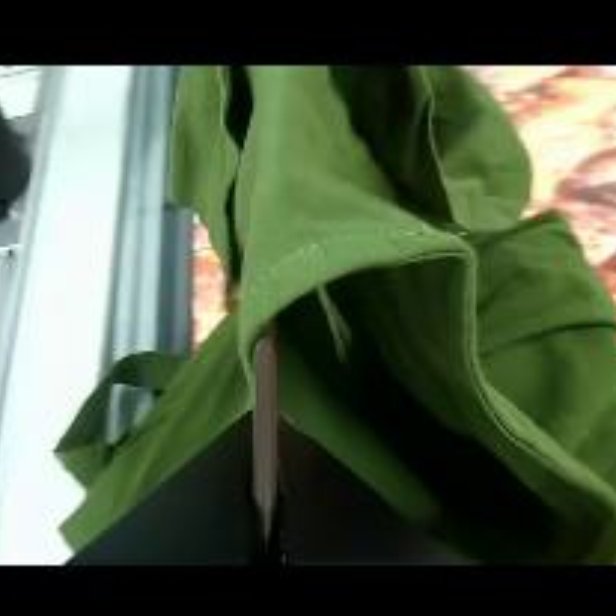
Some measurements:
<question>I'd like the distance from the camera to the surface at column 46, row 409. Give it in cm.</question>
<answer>51.9 centimeters</answer>
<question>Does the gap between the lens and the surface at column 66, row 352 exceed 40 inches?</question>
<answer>No</answer>
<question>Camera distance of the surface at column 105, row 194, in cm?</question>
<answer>65.5 centimeters</answer>
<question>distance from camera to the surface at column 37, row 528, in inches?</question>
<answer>18.1 inches</answer>
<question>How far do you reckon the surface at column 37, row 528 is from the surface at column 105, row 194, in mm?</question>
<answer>328 millimeters</answer>
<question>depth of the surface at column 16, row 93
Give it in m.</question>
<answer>0.776 meters</answer>
